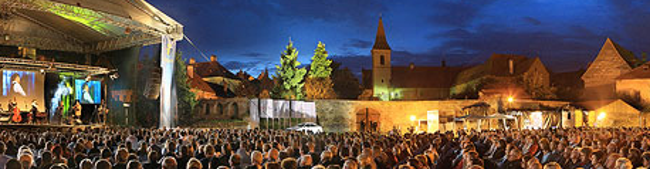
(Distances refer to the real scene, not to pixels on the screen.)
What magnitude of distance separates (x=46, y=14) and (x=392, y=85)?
49.0 m

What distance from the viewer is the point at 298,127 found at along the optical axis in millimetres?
41012

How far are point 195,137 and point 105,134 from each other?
2477mm

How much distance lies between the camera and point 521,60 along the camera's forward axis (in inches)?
2792

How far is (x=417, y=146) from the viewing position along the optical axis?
622 inches

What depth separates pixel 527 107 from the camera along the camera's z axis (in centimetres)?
3965

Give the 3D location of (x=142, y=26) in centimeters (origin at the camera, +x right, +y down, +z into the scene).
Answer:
(-777, -250, 2998)

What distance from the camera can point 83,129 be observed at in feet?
84.7

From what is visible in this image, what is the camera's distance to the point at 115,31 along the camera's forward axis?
32.4 meters

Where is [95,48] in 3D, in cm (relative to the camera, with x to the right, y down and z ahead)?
(-1145, -176, 3536)

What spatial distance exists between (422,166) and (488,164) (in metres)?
3.51

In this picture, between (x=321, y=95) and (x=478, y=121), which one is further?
(x=321, y=95)

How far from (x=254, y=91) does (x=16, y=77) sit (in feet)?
135

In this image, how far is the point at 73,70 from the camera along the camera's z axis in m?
32.9

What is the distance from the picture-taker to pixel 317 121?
48882mm

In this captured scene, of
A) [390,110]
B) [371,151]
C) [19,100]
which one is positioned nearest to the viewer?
[371,151]

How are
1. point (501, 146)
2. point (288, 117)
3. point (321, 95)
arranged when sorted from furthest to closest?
1. point (321, 95)
2. point (288, 117)
3. point (501, 146)

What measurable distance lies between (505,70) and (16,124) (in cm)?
5148

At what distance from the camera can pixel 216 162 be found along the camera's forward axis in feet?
30.9

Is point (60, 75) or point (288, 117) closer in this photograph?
point (60, 75)

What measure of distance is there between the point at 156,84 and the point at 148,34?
7.56 feet

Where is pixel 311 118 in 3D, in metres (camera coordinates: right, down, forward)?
(-0.78, 2.31, 44.43)

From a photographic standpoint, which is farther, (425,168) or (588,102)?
(588,102)
